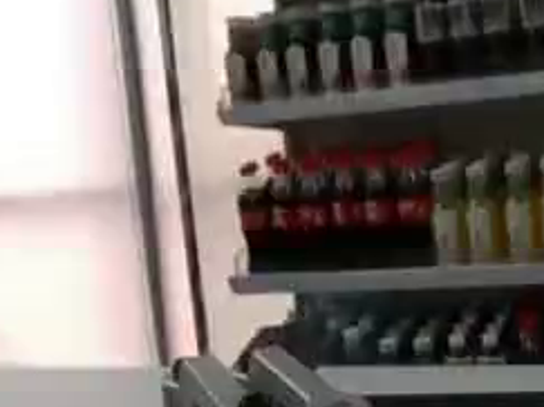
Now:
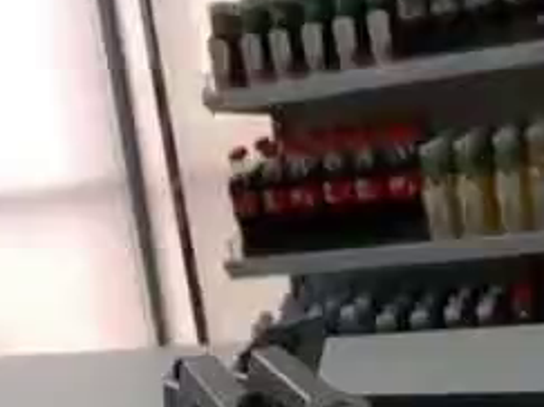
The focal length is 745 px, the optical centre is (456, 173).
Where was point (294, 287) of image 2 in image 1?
[297, 305]
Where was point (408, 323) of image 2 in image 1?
[411, 347]
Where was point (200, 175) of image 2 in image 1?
[209, 188]
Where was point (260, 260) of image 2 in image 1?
[265, 276]
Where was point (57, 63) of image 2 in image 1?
[73, 69]
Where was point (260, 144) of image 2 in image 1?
[271, 160]
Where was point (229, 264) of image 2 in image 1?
[234, 279]
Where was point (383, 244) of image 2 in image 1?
[390, 268]
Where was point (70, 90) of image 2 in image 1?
[85, 97]
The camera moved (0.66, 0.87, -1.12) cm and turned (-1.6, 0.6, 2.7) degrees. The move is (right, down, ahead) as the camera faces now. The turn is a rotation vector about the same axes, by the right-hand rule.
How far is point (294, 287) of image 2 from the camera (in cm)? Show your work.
Same point in image 1: (297, 305)
Lens distortion: small
With the camera's turn undone = (297, 305) rotated by (1.6, -0.6, -2.7) degrees = (295, 291)
Parallax in y = 291 - 287 = 4 px, too small to triangulate
Depth ≈ 187.7 cm
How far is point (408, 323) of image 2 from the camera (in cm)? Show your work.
Same point in image 1: (411, 347)
Lens distortion: small
With the camera's turn undone = (411, 347) rotated by (1.6, -0.6, -2.7) degrees = (411, 327)
Parallax in y = 327 - 323 = 4 px, too small to triangulate
Depth ≈ 154.8 cm
